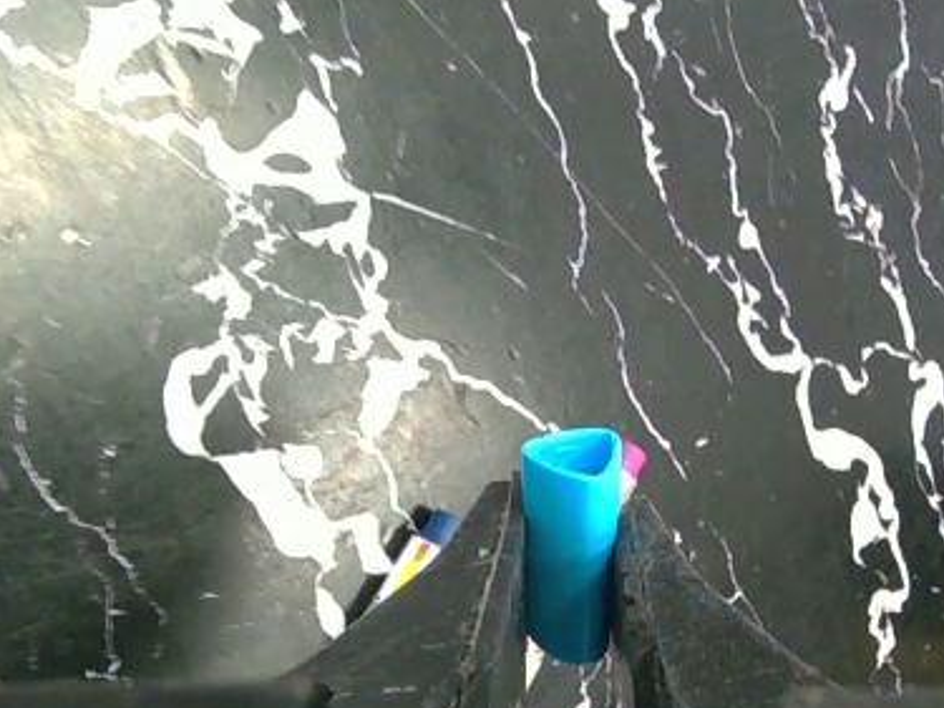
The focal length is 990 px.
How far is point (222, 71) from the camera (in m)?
0.188
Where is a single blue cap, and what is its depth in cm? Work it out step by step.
Pixel: (570, 540)
Edges: (572, 429), (572, 661)
Apparent size = 661 − 429 = 232 px
True size ≈ 3.1 cm
Depth = focal length × true size ÷ apparent size = 990 × 3.1 ÷ 232 = 13.2 cm
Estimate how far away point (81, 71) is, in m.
0.174
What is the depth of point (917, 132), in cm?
30.9
